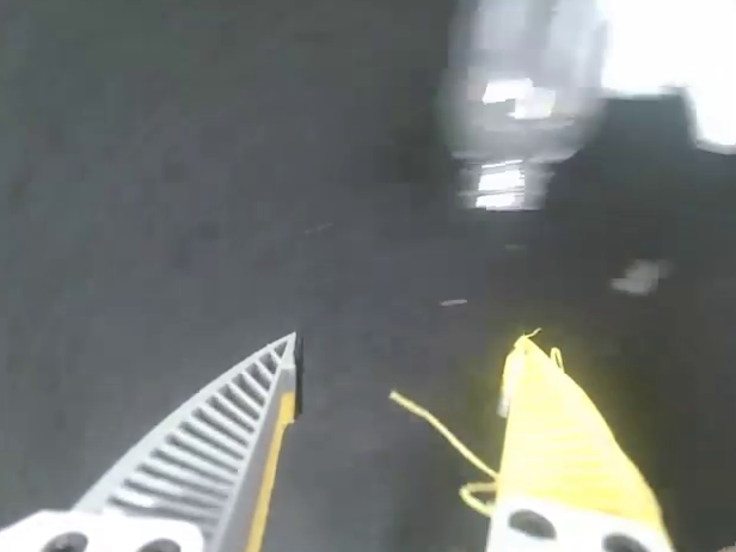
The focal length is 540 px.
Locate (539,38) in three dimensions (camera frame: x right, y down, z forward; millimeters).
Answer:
(61, -85, 195)

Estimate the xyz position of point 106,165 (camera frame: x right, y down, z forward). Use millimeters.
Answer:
(-102, -43, 211)

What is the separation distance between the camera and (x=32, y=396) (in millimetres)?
219

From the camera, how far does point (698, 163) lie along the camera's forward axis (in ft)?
0.638

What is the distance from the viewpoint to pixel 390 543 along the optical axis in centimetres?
21.4

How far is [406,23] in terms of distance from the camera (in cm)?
19.8

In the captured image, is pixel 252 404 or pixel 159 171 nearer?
pixel 252 404

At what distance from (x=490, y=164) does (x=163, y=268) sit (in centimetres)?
13.2

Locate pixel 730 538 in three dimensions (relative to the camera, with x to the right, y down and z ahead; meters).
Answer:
(0.135, 0.098, 0.204)

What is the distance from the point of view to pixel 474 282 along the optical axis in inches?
8.06

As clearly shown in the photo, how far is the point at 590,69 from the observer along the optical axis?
194 millimetres

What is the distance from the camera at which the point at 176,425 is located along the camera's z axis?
0.095 m

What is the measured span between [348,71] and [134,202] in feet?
0.318

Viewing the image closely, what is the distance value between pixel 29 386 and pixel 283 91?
0.156 m

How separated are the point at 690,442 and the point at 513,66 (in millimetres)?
152

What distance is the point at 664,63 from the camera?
188 millimetres

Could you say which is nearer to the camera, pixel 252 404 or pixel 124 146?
pixel 252 404

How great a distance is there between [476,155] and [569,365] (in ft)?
0.279

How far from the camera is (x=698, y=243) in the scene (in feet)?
0.649

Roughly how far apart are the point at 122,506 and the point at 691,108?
0.680 ft
